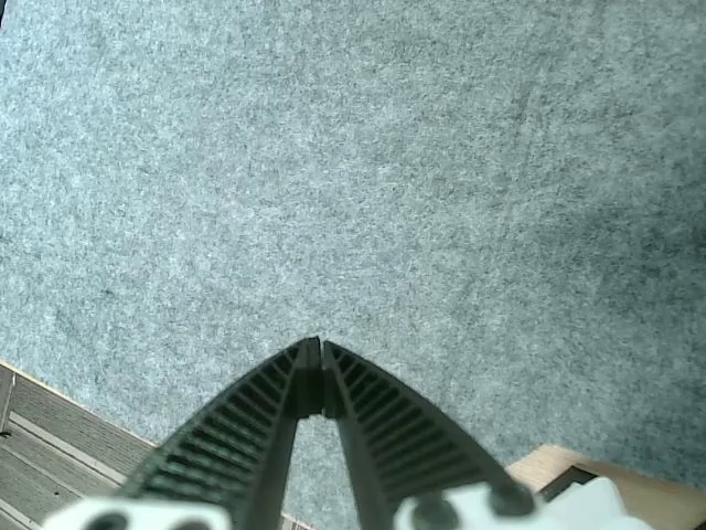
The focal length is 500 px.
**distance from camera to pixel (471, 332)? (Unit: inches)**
Roughly 9.5 inches.

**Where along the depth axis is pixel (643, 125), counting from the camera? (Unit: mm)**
Roughly 219 millimetres.

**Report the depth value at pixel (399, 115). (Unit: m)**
Roughly 0.257 metres.

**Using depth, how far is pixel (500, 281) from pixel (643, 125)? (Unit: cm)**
Roughly 9.1 centimetres.

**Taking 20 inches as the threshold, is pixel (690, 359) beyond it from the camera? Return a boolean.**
False

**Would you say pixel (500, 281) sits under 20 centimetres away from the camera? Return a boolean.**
False

